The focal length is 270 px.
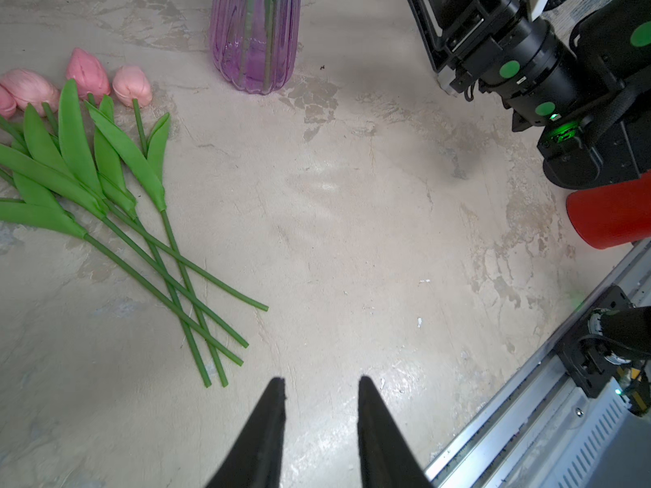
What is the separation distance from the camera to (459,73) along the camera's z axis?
0.816 ft

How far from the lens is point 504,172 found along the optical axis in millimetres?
468

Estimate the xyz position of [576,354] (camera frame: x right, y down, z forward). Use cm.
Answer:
(33.6, 13.8, 37.1)

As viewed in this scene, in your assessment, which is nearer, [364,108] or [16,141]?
[16,141]

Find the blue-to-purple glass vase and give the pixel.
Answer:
(254, 47)

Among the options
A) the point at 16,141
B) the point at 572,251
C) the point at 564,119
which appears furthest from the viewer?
the point at 572,251

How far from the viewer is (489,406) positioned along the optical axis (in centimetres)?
32.0

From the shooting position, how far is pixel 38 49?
285 millimetres

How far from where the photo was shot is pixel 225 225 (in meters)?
0.29

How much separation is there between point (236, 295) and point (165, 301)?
0.06 metres

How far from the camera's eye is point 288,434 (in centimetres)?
24.7

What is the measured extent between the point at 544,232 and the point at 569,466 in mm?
298

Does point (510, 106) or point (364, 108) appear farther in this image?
point (364, 108)

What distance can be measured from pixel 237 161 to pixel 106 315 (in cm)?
18.9

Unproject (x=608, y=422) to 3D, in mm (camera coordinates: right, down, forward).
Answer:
(368, 217, 363)

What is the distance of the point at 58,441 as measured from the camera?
7.90 inches

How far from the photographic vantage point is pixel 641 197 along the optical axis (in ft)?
1.32

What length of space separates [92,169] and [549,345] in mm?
568
